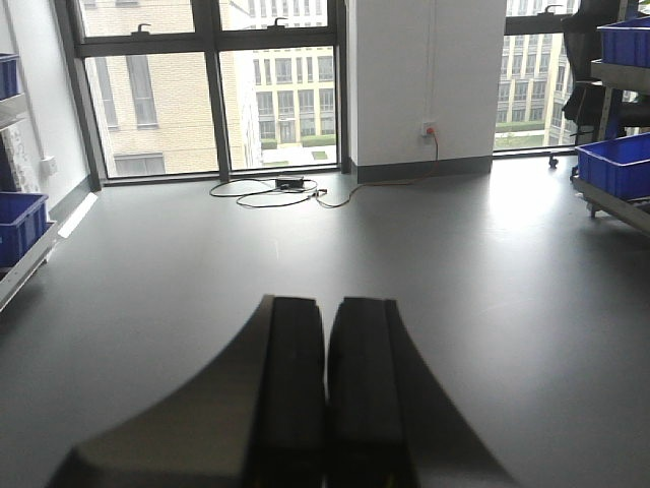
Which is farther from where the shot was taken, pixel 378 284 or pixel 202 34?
pixel 202 34

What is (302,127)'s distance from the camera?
3.334 metres

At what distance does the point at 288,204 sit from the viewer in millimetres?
2824

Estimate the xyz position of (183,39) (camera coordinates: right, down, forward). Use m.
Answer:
(-0.794, -1.121, 3.059)

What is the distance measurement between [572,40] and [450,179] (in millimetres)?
1002

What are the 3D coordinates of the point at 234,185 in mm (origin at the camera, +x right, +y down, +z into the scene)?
(-512, -243, 3212)

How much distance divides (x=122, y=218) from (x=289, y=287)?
1291 millimetres

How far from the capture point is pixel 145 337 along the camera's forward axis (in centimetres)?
171.1

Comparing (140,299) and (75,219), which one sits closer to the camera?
(140,299)

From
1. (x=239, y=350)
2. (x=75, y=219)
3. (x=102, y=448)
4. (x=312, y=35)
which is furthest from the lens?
(x=312, y=35)

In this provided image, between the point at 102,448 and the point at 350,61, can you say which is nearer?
the point at 102,448

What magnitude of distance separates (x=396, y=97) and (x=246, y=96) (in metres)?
0.964

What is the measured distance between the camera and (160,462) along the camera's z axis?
0.214 feet

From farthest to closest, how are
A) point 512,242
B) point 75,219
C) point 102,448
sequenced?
1. point 75,219
2. point 512,242
3. point 102,448

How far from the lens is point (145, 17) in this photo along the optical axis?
3002mm

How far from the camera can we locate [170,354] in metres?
1.609

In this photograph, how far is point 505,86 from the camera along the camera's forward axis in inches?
127.63

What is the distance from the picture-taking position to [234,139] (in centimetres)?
332.5

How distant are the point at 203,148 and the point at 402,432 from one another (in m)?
3.360

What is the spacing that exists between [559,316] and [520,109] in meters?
2.003

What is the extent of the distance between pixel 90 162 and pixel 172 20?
987 millimetres

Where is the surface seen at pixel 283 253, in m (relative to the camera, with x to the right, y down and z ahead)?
(-0.135, 0.136, 2.243)

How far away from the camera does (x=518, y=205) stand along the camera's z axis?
2.609 m
